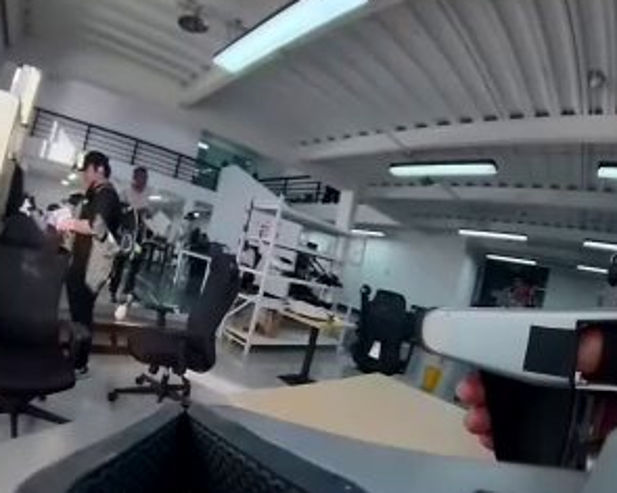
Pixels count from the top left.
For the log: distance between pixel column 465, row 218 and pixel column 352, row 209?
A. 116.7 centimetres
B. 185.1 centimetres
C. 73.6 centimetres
B
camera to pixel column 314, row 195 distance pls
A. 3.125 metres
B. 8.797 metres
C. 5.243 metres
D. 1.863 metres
C
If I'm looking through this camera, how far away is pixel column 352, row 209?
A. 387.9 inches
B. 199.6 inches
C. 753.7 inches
B
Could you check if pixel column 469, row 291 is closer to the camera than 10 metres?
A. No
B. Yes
B
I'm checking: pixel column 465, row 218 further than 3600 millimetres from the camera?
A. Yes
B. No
A
